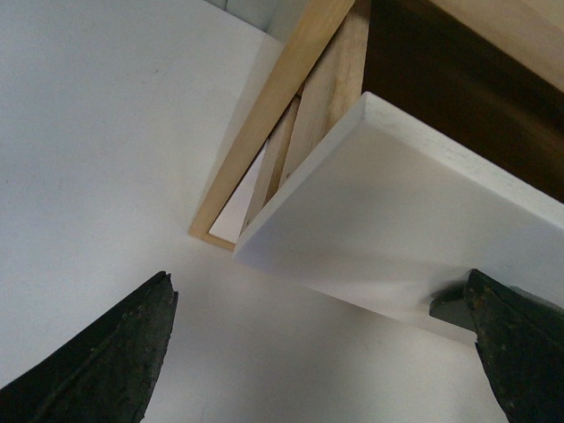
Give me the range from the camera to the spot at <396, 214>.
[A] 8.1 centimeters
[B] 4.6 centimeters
A
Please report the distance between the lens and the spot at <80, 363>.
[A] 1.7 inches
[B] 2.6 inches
B
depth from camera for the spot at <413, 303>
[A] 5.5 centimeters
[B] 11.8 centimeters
B
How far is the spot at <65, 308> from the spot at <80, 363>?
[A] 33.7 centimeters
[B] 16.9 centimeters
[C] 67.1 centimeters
B
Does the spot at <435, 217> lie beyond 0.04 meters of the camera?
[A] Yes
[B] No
A
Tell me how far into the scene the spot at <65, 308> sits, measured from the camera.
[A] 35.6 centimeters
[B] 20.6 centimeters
B
